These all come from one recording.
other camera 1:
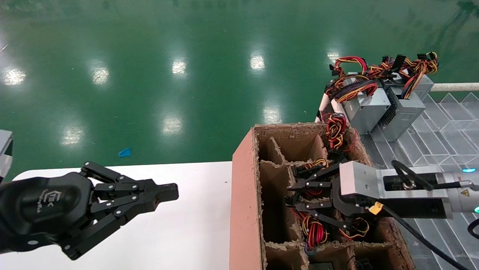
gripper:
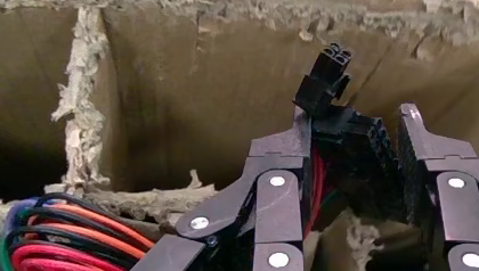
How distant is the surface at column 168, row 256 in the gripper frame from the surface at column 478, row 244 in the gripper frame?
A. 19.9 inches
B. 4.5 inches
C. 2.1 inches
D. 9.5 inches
C

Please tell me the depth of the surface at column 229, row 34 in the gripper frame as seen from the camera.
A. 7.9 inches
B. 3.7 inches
A

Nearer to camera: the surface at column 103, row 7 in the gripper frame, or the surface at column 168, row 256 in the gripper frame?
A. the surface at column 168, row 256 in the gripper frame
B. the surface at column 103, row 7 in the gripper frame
A

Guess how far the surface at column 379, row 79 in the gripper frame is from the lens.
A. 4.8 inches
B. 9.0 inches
B

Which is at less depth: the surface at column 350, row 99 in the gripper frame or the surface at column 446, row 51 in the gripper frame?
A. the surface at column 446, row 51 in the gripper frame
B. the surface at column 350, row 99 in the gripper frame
A

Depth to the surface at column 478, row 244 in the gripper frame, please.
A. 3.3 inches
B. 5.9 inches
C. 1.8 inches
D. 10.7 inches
A

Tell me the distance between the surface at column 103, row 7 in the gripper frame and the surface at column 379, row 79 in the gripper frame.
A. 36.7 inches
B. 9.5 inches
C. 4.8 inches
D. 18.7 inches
C

